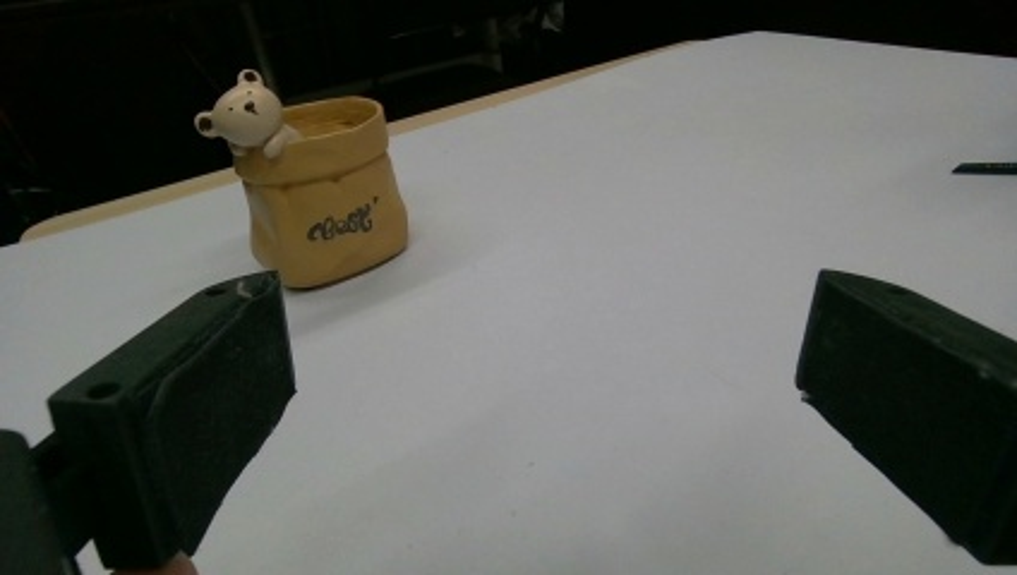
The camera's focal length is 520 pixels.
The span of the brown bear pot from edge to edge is 3 inches.
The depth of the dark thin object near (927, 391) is 3 inches.
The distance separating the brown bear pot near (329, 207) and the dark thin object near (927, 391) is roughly 9 inches.
